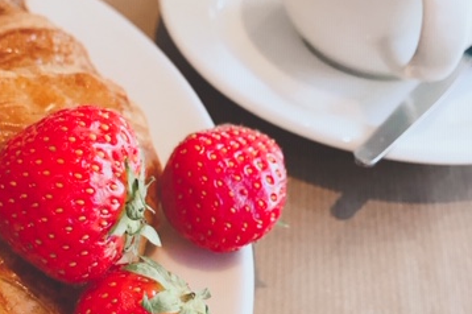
[request] Can you measure the strawberry calyx at (x=135, y=214) to the red strawberry at (x=71, y=193)?
[reply] 0.016 metres
[request] Depth reading at the red strawberry at (x=71, y=193)?
[reply] 0.244 metres
